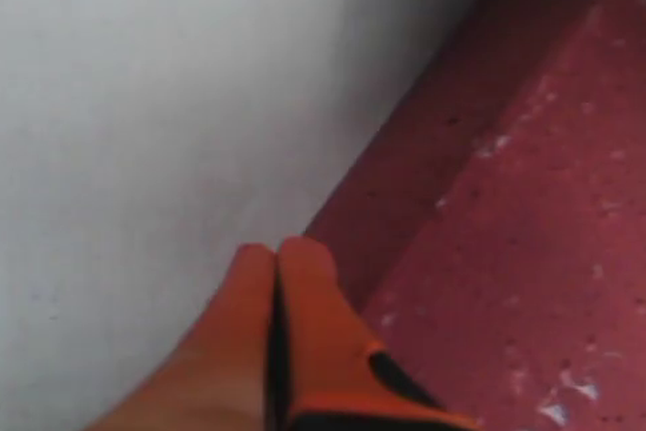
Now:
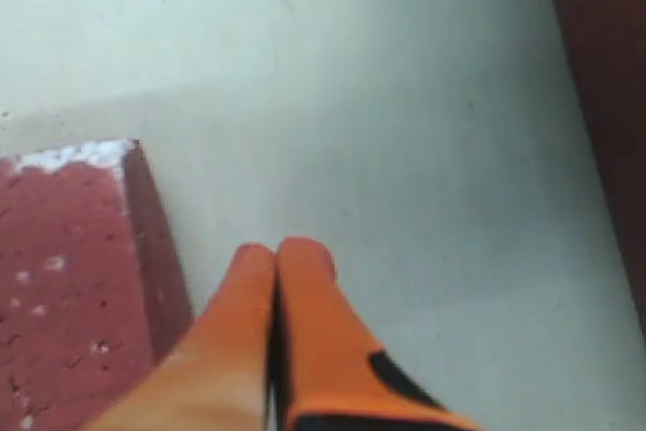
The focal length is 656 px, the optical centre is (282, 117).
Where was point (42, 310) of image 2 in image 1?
out of view
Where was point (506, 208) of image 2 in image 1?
out of view
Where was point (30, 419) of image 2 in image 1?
out of view
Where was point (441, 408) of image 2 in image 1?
on the gripper
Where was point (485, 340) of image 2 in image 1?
out of view
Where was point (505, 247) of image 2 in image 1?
out of view
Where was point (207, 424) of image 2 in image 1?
on the gripper
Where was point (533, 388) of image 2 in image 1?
out of view
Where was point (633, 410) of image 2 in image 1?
out of view
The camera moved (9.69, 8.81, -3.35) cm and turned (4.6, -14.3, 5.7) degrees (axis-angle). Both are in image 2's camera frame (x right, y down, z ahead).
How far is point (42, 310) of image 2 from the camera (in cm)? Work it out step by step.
Same point in image 1: out of view, so can't triangulate
Depth by eye ~ 13.6 cm
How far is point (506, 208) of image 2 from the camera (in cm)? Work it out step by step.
Same point in image 1: out of view, so can't triangulate
Depth by eye ~ 18.5 cm
